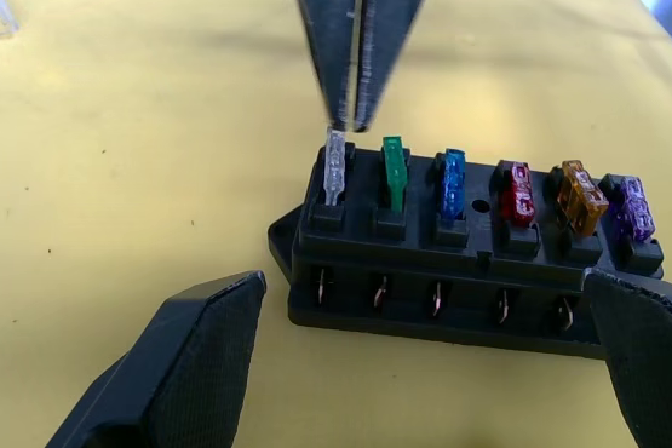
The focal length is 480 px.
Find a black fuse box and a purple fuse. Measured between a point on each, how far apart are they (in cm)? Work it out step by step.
Black fuse box: pixel (368, 269), depth ≈ 11.9 cm
Purple fuse: pixel (632, 210), depth ≈ 12.3 cm
Gap in the image plane ≈ 7.0 cm
Depth gap = 12.3 - 11.9 = 0.4 cm
Straight-line distance = sqrt(gap in the image plane^2 + depth gap^2) = sqrt(7.0^2 + 0.4^2) = 7.0 cm
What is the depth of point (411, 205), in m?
0.124
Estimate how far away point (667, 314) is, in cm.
7.4
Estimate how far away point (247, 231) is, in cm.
14.6
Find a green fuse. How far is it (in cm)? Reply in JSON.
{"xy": [392, 143], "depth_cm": 12.3}
